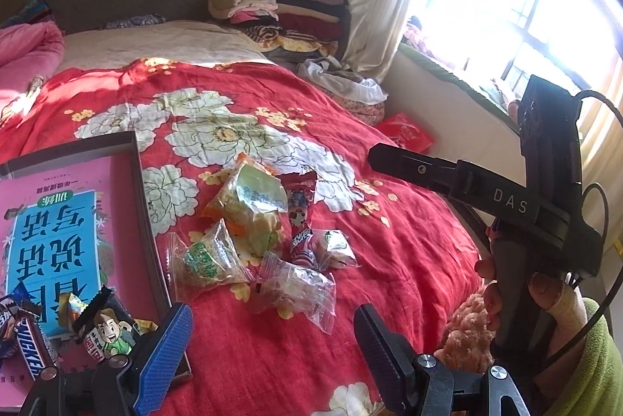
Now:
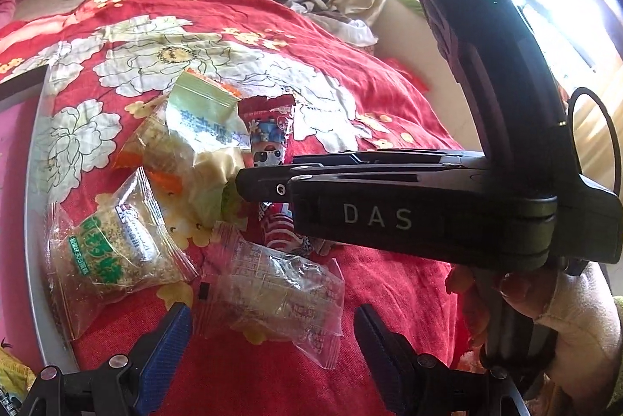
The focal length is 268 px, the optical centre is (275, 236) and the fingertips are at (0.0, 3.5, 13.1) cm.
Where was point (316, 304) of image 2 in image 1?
[319, 293]
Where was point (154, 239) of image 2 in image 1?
[232, 258]
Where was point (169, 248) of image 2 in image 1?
[238, 264]
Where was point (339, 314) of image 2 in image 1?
[333, 302]
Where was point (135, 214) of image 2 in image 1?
[222, 244]
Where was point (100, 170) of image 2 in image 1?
[190, 217]
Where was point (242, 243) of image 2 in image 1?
[280, 262]
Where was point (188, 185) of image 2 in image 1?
[248, 231]
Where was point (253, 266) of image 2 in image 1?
[286, 273]
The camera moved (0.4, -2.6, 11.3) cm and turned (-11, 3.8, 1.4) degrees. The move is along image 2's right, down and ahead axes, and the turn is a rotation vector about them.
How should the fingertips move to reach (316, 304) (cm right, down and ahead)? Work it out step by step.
Match in image 1: (319, 293)
Lens distortion: small
Corrected for the turn = (319, 293) rotated by (11, -3.8, -1.4) degrees = (301, 240)
Disparity in y = 240 - 304 = -64 px
Pixels from centre = 240 - 236 = 4 px
Depth = (focal length × move down - pixels from centre × move ahead) / disparity = (268 × (-2.6) - 4 × 11.3) / (-64) = (-696.8 - 45.2) / (-64) = -742 / (-64) = 11.6 cm
Right of the camera = (x - centre x) × depth / focal length = (316 - 275) × 11.6 / 268 = 1.8 cm
Down from the camera = (y - centre y) × depth / focal length = (304 - 236) × 11.6 / 268 = 2.9 cm
From the fingertips = (right, down, depth) - fingertips = (1.8, 2.9, 11.6) - (0.0, 3.5, 13.1) = (1.8, -0.6, -1.5) cm
Would the fingertips close on that exact spot? yes
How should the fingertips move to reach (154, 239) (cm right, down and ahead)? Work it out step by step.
Match in image 1: (232, 258)
Lens distortion: too large to triangulate
Estimated depth ≈ 12.0 cm
Right of the camera ≈ -5.8 cm
Down from the camera ≈ 0.1 cm
From the fingertips = (right, down, depth) - fingertips = (-5.8, 0.1, 12.0) - (0.0, 3.5, 13.1) = (-5.8, -3.4, -1.1) cm
Would the fingertips close on that exact spot? no
